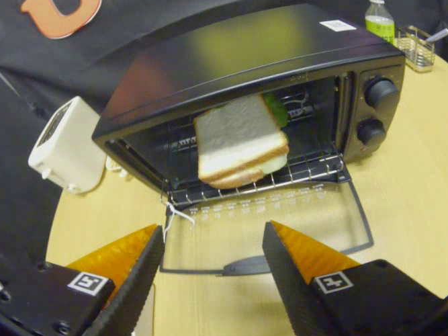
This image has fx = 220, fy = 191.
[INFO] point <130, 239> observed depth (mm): 125
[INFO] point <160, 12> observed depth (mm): 448
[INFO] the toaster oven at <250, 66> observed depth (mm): 185
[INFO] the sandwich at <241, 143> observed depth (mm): 224
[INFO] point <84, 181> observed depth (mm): 425
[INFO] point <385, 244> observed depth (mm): 213
